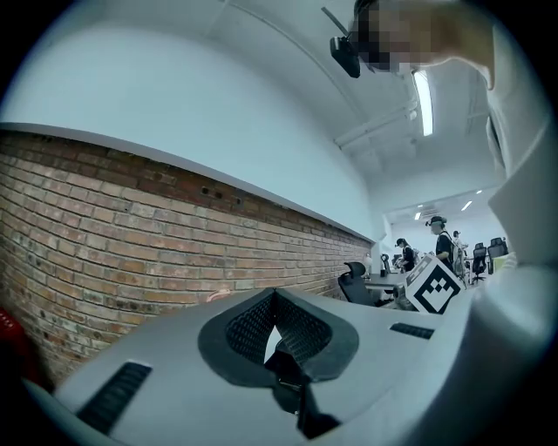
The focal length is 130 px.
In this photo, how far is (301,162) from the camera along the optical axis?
1.05 meters

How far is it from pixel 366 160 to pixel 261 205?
3.05 meters

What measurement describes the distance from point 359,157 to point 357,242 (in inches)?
75.86

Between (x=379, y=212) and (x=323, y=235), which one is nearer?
(x=323, y=235)

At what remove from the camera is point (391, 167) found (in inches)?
105.14

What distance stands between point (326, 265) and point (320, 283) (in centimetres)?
20.5

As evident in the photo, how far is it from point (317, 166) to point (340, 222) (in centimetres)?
63.5

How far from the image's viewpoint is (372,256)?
8.264ft

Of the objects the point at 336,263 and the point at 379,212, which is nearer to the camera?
the point at 336,263

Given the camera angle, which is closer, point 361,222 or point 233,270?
point 233,270

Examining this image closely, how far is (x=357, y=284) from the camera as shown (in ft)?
3.88

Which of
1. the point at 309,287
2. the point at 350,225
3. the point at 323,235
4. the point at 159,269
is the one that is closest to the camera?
the point at 159,269

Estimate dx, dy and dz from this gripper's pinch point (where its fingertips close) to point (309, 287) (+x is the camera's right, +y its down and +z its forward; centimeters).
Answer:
(25.1, 49.6, 93.2)

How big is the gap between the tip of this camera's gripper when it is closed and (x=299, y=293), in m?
0.02

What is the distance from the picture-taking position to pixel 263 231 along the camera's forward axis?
0.85m

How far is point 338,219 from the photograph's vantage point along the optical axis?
1334 millimetres

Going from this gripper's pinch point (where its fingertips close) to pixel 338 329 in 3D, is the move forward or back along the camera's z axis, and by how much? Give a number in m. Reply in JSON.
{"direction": "back", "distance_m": 0.059}

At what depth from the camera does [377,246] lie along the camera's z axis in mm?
2531

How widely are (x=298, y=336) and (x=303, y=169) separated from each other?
1.14m

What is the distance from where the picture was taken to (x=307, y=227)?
1158 mm

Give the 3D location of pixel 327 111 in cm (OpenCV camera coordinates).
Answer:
(77.8, -179.3, 165.3)

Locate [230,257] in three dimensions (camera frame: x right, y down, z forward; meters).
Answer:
(-0.259, 0.186, 0.672)

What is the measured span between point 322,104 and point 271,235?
215.0cm

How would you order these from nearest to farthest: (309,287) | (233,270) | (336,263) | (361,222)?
(233,270) → (309,287) → (336,263) → (361,222)

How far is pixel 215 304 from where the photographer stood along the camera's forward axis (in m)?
0.08

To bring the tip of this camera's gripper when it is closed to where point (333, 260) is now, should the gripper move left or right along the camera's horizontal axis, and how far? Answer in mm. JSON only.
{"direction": "right", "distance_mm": 605}

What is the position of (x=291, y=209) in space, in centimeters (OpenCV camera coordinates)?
(10.5, -10.9, 105.8)
